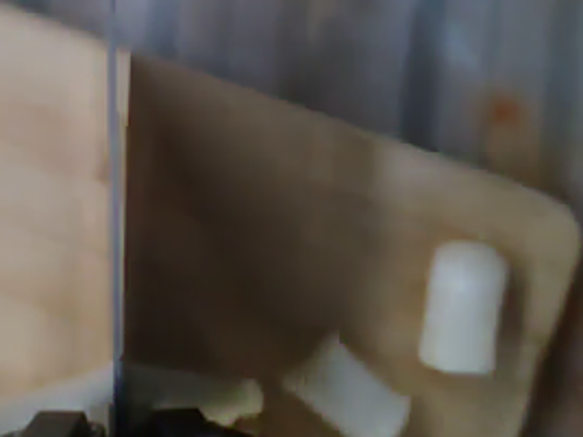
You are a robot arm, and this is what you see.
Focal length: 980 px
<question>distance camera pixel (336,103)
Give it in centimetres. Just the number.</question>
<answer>30.0</answer>
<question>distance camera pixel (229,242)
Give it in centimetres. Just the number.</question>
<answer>28.2</answer>
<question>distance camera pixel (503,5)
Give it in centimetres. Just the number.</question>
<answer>30.6</answer>
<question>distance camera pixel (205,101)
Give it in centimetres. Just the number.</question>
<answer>27.9</answer>
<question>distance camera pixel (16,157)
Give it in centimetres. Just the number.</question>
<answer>27.2</answer>
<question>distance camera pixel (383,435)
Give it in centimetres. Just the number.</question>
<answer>28.8</answer>
